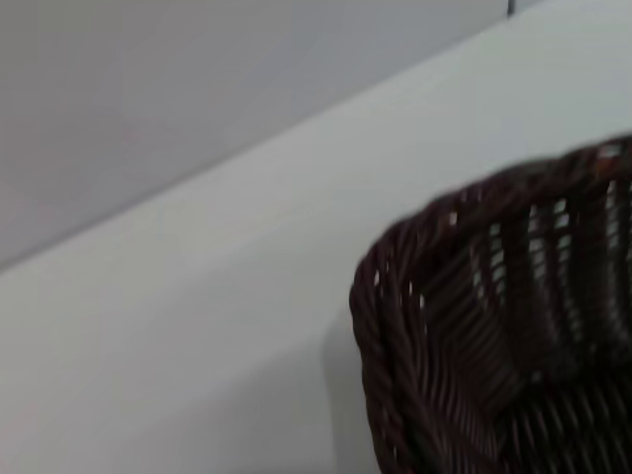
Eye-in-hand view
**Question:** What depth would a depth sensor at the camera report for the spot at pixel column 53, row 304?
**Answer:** 43.9 centimetres

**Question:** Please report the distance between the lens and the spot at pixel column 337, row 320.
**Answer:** 41.1 centimetres

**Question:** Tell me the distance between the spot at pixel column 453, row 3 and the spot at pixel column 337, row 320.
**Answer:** 19.2 centimetres

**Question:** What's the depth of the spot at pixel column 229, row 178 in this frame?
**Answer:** 46.8 centimetres

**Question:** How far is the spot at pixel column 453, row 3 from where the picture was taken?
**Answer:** 46.1 centimetres

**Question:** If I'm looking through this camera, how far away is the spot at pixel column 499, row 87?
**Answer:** 47.8 centimetres

